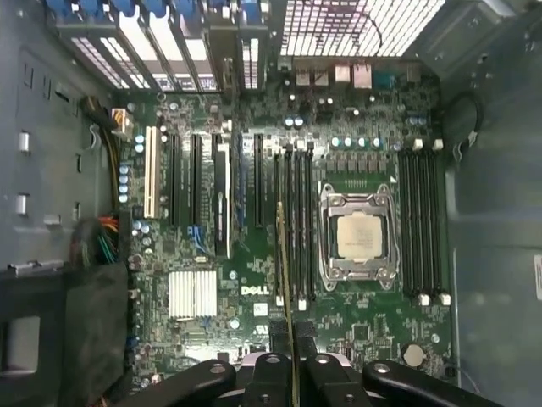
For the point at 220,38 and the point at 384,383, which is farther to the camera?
the point at 220,38

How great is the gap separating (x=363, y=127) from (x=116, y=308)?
27.9 cm

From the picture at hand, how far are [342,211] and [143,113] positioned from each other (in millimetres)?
217

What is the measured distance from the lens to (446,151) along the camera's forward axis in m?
0.335

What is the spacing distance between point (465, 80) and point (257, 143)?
193mm

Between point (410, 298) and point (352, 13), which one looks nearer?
point (352, 13)

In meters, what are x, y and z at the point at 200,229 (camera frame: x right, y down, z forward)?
(-0.065, 0.019, 0.314)

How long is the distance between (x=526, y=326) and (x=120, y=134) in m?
0.362

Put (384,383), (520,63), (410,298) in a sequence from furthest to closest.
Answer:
(410,298), (520,63), (384,383)

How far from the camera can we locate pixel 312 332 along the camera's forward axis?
0.145 metres

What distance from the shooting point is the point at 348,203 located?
325 mm

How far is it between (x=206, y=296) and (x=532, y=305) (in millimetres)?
254

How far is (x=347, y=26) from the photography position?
25.7cm

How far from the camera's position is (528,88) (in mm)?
227

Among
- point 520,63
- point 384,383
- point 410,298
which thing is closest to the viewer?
point 384,383

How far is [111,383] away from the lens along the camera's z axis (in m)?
0.266

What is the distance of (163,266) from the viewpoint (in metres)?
0.319

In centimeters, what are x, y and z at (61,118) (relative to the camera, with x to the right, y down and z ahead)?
(-15.1, -6.5, 24.1)

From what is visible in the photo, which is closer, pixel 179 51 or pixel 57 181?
pixel 57 181

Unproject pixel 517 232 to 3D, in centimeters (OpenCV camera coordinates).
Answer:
(18.2, 1.8, 24.3)

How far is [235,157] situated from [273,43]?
102mm

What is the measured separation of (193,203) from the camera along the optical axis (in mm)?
320

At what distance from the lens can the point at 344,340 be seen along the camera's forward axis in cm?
32.0
